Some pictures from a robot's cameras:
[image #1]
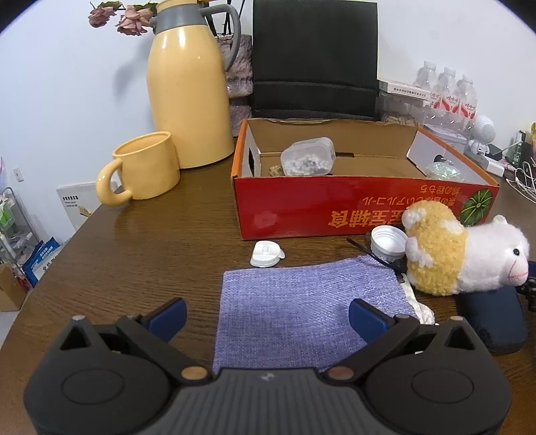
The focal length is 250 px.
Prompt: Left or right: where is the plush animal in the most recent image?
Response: Right

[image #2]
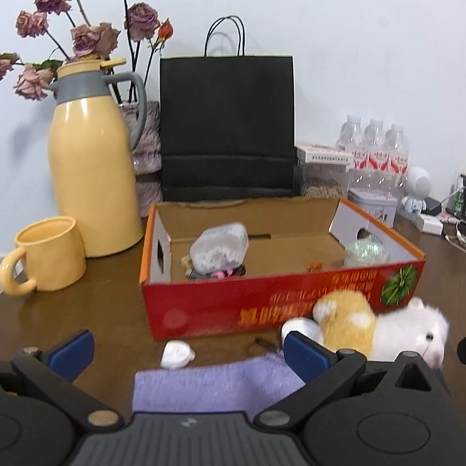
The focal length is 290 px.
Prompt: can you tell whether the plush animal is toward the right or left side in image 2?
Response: Right

